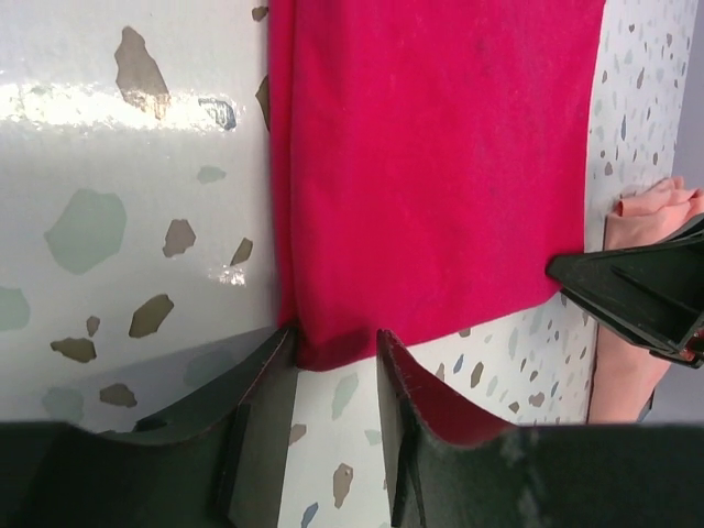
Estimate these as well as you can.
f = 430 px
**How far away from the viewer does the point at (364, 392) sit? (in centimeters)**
18.6 cm

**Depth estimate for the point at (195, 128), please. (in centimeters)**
11.8 cm

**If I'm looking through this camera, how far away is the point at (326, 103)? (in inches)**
5.1 in

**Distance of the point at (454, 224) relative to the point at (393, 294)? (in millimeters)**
46 mm

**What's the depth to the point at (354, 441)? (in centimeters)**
18.7 cm

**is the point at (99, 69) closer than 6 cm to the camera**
no

